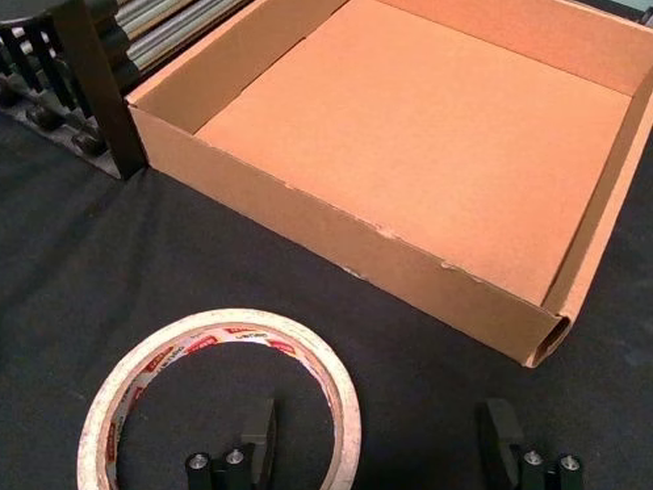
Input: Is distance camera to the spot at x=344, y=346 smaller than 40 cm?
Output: yes
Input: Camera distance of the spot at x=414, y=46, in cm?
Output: around 31.7 cm
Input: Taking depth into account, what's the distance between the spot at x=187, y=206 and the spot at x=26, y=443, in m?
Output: around 0.112 m
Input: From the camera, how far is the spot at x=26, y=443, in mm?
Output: around 181 mm
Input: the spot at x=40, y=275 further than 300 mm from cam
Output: no
